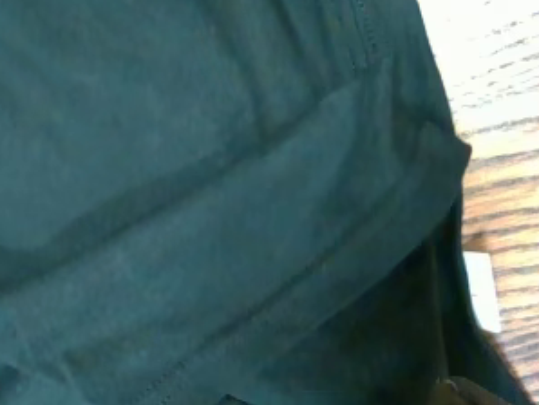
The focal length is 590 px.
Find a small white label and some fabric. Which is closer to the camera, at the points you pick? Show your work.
Small white label: at (483, 290), depth ≈ 18.7 cm
Fabric: at (66, 141), depth ≈ 22.5 cm
Depths: 18.7 < 22.5
Closer: small white label
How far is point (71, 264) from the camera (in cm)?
22.8
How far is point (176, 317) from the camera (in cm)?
21.6
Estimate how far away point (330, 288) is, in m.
0.197
